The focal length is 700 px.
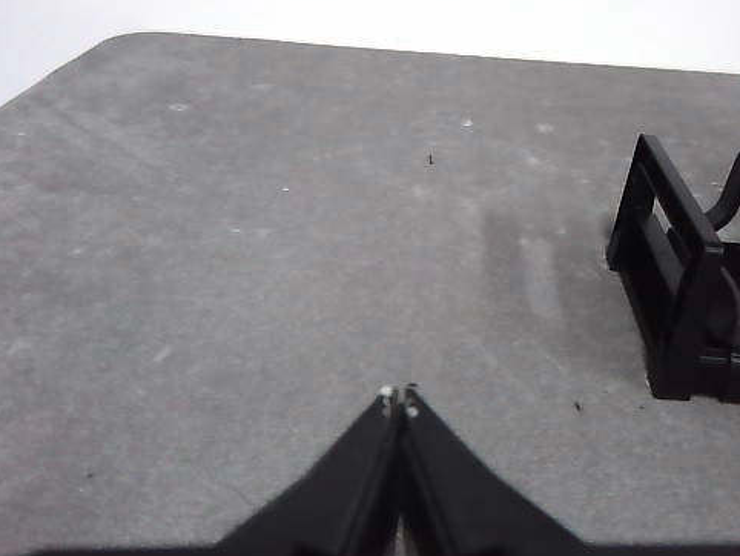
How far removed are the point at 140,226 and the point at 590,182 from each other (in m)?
0.30

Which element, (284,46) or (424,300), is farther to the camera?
(284,46)

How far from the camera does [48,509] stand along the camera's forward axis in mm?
251

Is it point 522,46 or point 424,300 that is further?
point 522,46

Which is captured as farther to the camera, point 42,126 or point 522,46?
point 522,46

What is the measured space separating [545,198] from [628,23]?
0.36 m

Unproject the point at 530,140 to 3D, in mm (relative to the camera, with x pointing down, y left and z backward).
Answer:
(-110, -128, -552)

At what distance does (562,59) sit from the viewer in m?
0.74

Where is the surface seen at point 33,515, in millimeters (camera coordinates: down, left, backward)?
(82, 117, -249)

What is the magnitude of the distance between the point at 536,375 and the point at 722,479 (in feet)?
0.28

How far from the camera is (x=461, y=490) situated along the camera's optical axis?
0.09 meters

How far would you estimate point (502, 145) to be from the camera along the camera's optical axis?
0.54 metres

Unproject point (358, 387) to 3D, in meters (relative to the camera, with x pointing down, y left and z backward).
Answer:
(0.048, 0.005, -0.306)

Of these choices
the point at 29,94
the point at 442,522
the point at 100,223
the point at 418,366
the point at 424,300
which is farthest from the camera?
the point at 29,94

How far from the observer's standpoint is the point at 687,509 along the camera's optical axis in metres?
0.26

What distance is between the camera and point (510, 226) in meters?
0.43

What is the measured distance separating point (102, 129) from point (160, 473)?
13.68 inches

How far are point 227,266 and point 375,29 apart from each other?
0.45m

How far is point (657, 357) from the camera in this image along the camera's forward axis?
310 millimetres

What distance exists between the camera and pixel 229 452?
0.27 meters

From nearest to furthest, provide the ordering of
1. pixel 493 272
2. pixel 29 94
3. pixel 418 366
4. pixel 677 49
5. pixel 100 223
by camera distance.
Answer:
pixel 418 366 < pixel 493 272 < pixel 100 223 < pixel 29 94 < pixel 677 49

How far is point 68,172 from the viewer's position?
1.543ft

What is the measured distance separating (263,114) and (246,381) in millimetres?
321
